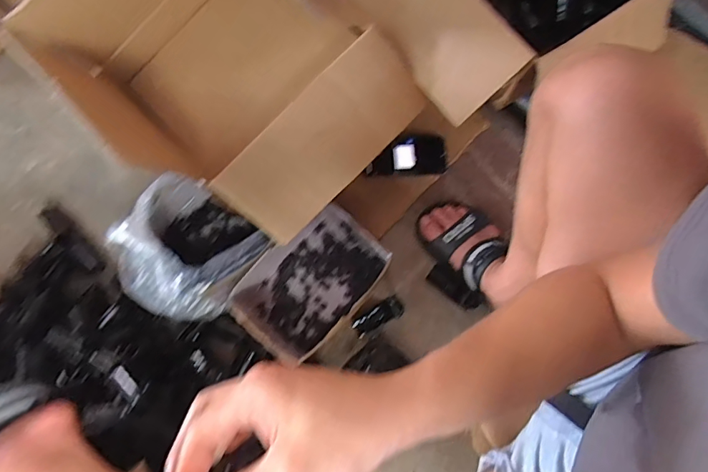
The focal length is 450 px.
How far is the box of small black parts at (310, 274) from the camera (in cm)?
70.1
